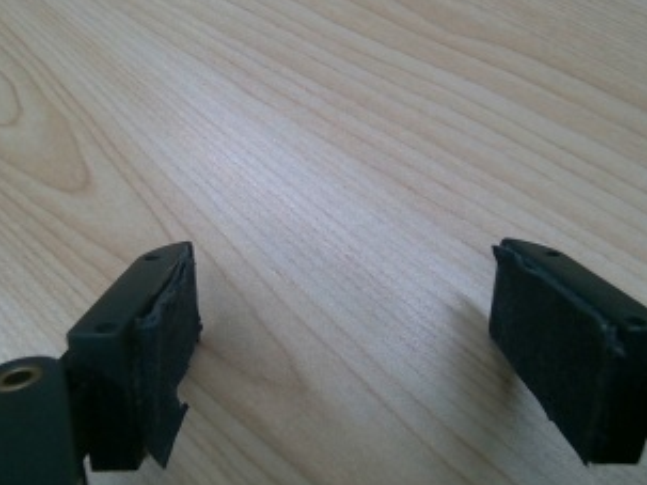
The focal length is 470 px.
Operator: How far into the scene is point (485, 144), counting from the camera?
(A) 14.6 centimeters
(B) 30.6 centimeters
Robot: (A)
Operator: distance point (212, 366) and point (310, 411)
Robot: 2.5 centimeters.
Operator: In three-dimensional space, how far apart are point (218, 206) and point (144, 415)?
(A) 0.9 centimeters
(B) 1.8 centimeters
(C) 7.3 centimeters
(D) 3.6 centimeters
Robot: (C)
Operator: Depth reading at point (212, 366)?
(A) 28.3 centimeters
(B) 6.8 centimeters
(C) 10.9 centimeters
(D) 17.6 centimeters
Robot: (C)
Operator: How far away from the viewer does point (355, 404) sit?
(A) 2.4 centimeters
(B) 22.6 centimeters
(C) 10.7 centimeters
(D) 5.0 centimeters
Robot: (C)
